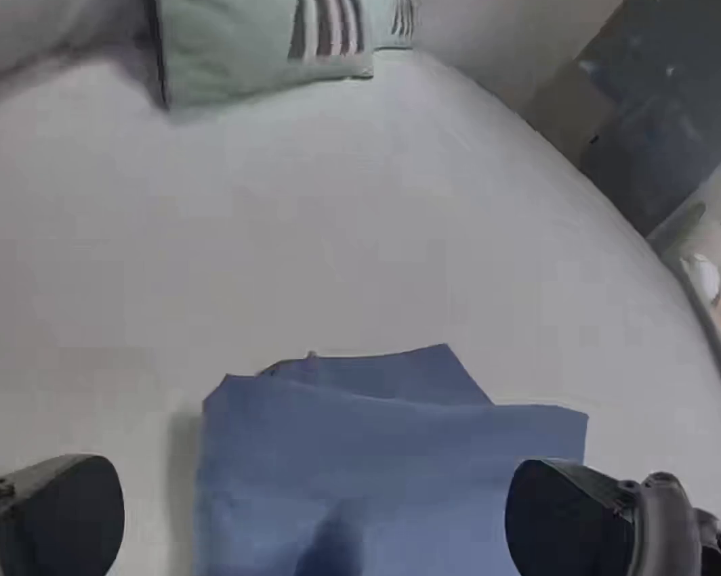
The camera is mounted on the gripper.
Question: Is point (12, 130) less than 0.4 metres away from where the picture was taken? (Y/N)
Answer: Y

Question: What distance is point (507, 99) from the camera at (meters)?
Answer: 2.415 metres

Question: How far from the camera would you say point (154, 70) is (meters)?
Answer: 0.304 metres

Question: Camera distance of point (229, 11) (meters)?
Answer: 0.274 metres

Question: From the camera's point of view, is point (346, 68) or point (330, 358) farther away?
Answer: point (346, 68)

